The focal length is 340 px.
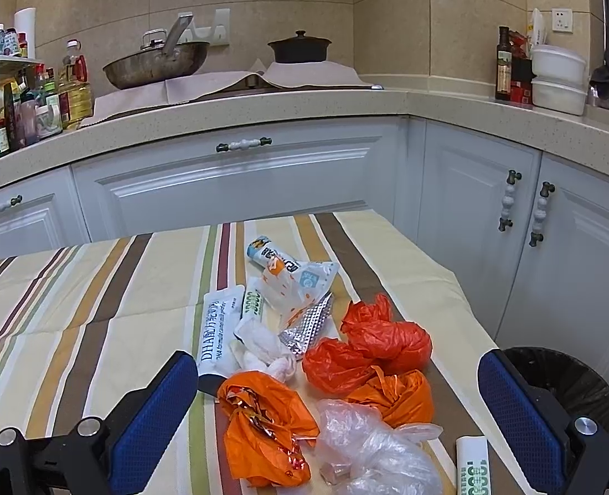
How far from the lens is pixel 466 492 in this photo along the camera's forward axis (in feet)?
0.447

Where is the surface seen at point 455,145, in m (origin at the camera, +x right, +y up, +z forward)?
(0.316, 0.220, 0.656)

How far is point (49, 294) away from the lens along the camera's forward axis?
0.357m

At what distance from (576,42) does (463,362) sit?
1095 millimetres

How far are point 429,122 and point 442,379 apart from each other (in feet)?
2.148

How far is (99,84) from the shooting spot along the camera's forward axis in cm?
94.9

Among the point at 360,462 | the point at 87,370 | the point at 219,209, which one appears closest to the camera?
the point at 360,462

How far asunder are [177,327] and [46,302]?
0.715 feet

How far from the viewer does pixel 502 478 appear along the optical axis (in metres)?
0.144

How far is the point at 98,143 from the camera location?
1.891 ft

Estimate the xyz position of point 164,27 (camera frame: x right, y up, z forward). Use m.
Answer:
(-0.507, 0.761, 0.937)

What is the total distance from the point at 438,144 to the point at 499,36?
1.503ft

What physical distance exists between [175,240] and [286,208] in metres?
0.360

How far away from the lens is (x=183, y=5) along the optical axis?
0.920 m

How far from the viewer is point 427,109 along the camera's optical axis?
68.9 cm

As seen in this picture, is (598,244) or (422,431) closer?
(422,431)

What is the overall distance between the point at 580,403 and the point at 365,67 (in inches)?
47.77

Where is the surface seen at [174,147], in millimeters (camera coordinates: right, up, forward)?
(-269, 205, 648)

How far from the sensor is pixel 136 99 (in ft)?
2.300

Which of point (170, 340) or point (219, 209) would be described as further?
point (219, 209)

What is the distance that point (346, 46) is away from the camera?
1.175 m

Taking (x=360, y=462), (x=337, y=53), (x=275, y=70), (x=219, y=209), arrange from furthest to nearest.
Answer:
1. (x=337, y=53)
2. (x=275, y=70)
3. (x=219, y=209)
4. (x=360, y=462)

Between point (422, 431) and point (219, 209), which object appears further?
point (219, 209)
